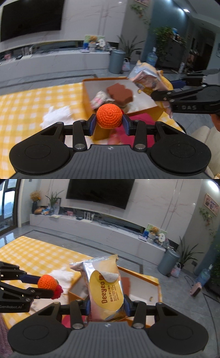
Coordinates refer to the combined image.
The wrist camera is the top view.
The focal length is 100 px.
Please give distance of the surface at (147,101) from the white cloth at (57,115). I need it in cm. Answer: 39.0 centimeters
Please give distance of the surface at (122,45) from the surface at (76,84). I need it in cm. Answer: 178.5 centimeters
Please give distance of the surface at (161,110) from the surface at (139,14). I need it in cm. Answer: 223.8 centimeters
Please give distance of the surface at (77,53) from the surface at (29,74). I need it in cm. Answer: 88.8 centimeters
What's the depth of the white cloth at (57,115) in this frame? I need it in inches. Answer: 12.6 inches
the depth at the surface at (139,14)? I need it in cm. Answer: 169.0 centimeters
